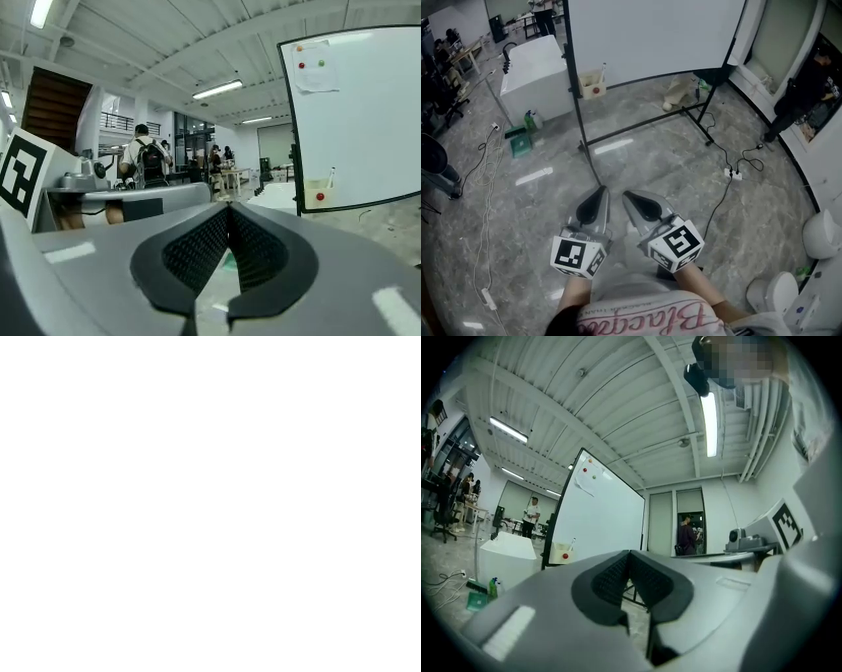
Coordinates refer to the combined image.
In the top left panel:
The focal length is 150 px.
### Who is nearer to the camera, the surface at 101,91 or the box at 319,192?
the box at 319,192

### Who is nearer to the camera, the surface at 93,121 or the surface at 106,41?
the surface at 106,41

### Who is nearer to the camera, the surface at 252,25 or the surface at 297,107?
the surface at 297,107

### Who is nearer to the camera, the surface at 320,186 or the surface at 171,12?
the surface at 320,186

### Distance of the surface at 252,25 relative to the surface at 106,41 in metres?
About 2.09 metres apart.

